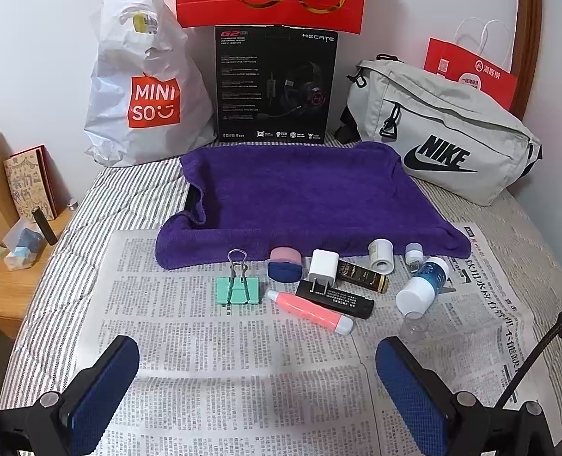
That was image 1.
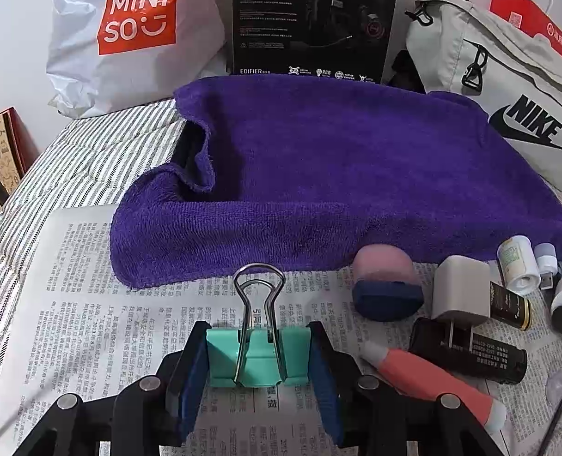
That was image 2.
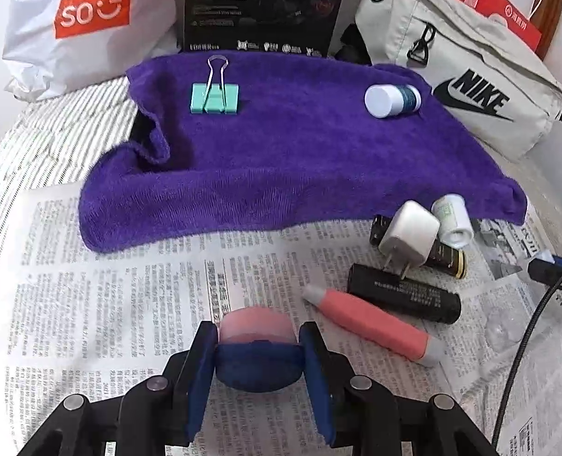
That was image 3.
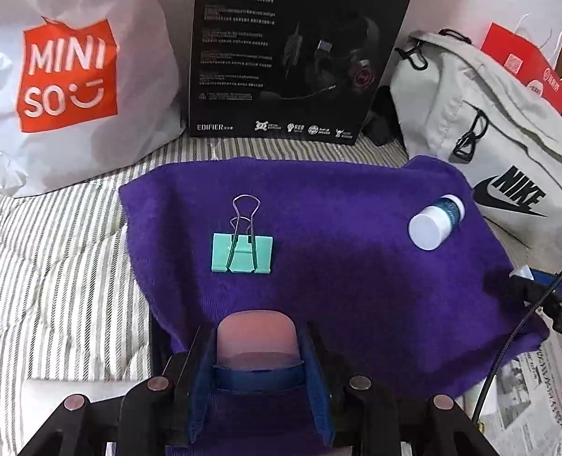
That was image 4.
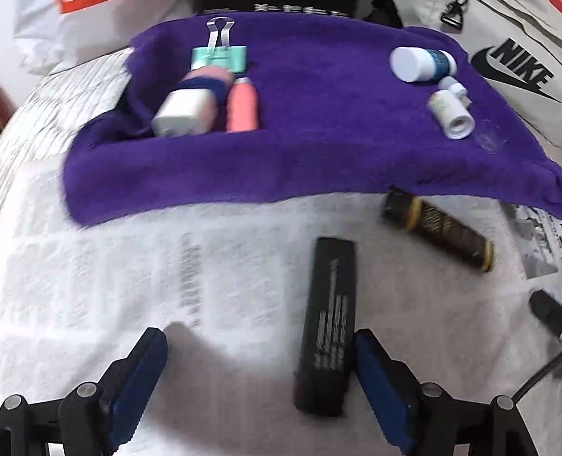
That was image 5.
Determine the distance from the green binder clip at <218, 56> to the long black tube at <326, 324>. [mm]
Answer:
216 mm
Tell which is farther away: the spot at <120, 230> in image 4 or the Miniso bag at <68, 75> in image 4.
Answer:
the spot at <120, 230> in image 4
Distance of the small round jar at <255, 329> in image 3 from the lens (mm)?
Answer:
101 mm
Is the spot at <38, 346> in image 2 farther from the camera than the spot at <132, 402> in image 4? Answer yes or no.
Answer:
yes
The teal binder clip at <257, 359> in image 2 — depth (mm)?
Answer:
101 mm
